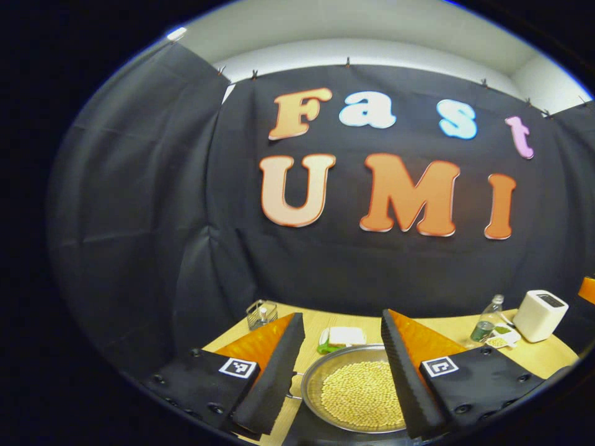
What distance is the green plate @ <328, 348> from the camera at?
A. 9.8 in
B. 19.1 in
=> B
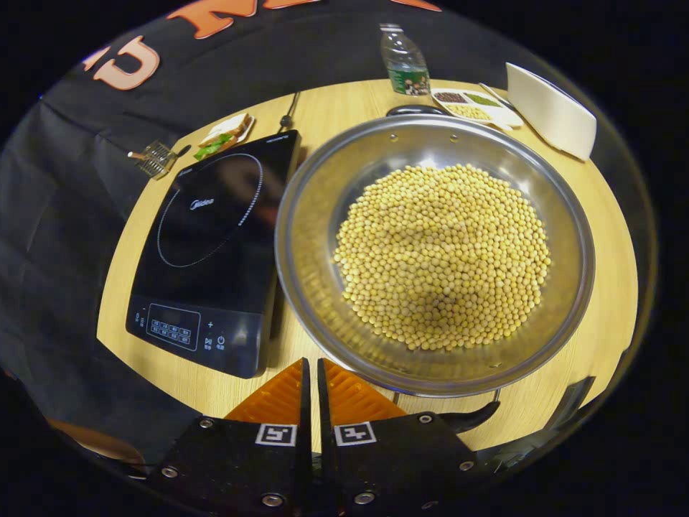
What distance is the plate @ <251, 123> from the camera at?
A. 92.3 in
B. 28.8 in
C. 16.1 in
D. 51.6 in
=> C
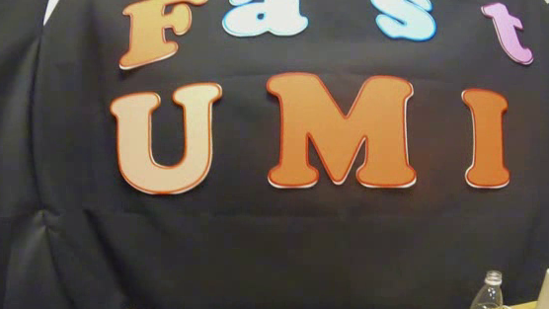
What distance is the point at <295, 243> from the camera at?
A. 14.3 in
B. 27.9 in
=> B
